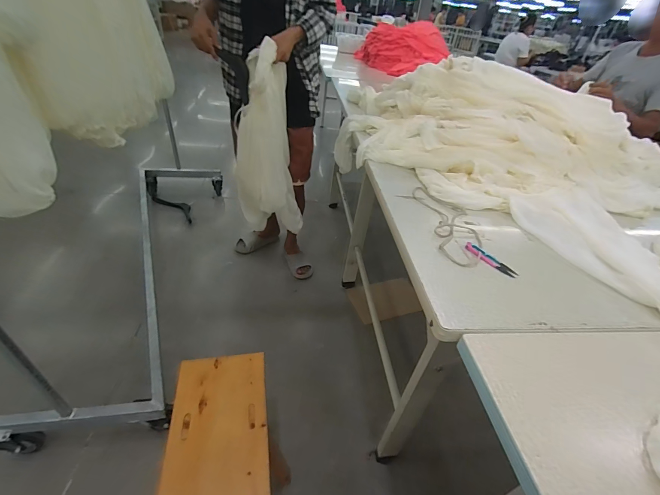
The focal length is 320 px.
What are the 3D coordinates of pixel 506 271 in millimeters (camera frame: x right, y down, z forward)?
(319, 43, 575)

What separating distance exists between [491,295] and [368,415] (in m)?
0.732

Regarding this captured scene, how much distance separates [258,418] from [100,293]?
1.123m

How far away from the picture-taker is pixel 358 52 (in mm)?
2331

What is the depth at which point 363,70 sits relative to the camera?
6.936ft

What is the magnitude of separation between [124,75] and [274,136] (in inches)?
17.91

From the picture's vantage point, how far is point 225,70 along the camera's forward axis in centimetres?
115.4

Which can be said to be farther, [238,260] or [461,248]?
[238,260]

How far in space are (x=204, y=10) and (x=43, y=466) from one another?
140.4cm

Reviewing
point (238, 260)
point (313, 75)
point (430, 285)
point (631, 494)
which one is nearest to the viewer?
point (631, 494)

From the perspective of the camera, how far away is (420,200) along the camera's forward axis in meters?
0.748

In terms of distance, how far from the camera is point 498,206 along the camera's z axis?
744mm

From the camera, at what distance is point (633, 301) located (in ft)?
1.726

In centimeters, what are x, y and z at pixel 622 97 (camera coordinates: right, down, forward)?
(129.5, -66.7, 140.8)

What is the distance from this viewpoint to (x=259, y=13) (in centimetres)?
100.3

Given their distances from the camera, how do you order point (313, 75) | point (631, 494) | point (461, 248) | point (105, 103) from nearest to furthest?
point (631, 494) → point (461, 248) → point (105, 103) → point (313, 75)

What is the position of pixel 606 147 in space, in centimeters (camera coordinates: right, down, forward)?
(77.0, -27.9, 88.4)

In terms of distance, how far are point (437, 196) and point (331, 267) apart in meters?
0.888

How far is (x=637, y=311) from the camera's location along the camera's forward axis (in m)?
0.514

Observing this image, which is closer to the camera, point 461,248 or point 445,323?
point 445,323

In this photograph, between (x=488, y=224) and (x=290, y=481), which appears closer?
(x=488, y=224)

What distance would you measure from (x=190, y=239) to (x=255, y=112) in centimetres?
83.4

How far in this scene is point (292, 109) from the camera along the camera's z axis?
1169mm
